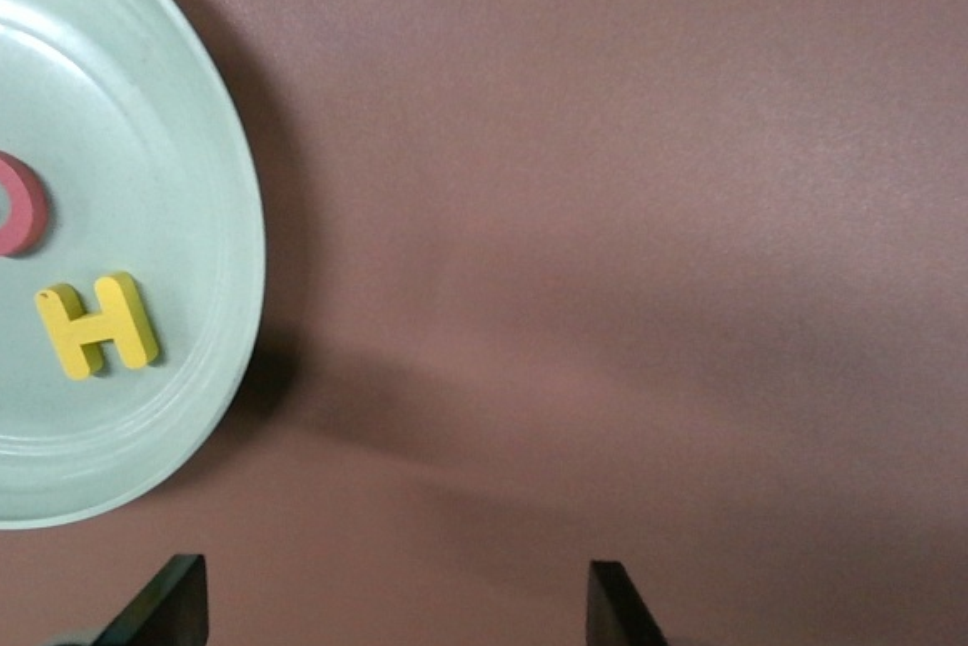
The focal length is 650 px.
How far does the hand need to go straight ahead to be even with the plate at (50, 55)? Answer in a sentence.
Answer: The forward offset of the plate from the gripper's fingertips along the gripper's pointing direction is 0.039 meters.
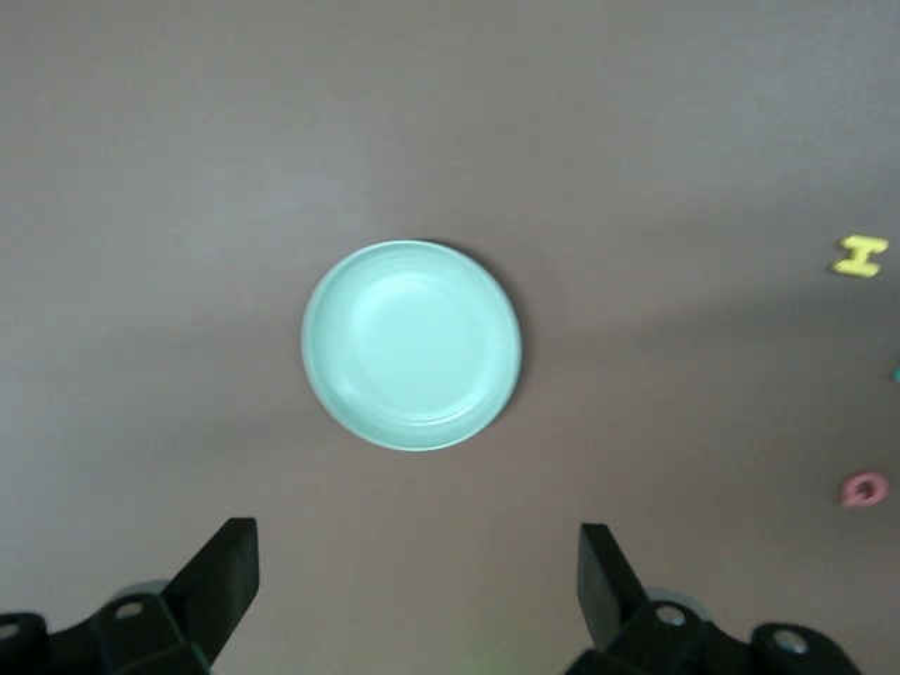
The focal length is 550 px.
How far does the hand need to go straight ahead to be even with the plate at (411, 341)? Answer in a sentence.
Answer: The forward offset of the plate from the gripper's fingertips along the gripper's pointing direction is 0.359 meters.
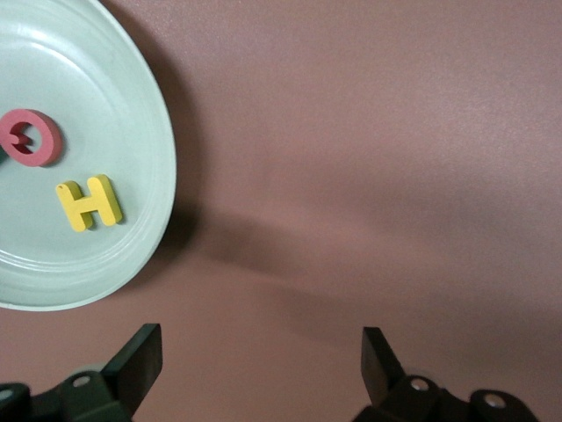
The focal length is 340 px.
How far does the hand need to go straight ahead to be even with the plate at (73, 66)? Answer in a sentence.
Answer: The forward offset of the plate from the gripper's fingertips along the gripper's pointing direction is 0.038 meters.
